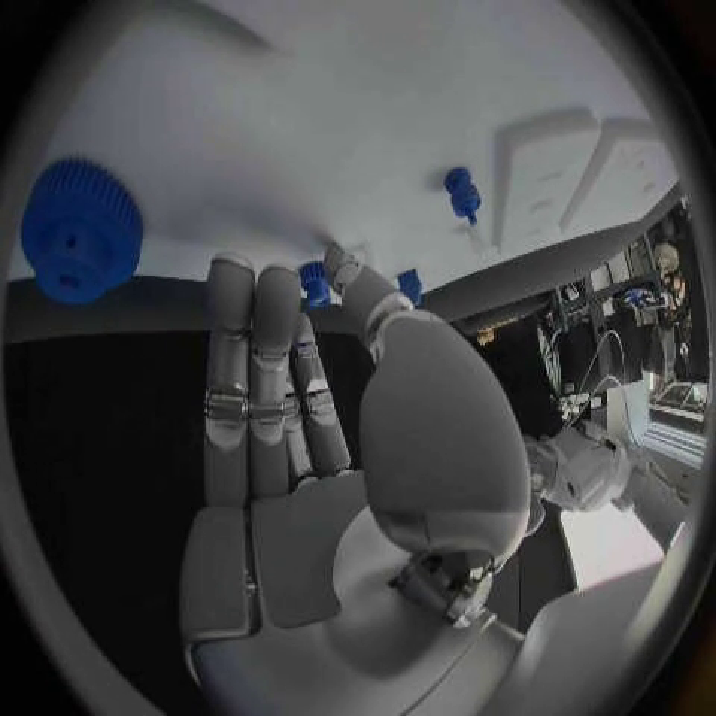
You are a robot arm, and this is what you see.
As far as I can tell, pixel <442, 193> is 8 cm from the camera.
Comparing pixel <388, 161> with pixel <190, 285>, the nearer to the camera is pixel <388, 161>.
The depth at pixel <488, 179> is 7 cm.
Pixel <345, 199> and pixel <190, 285> are 11 cm apart.
In this image, the depth of pixel <436, 233> is roughly 12 cm.
The depth of pixel <345, 199> is 8 cm.
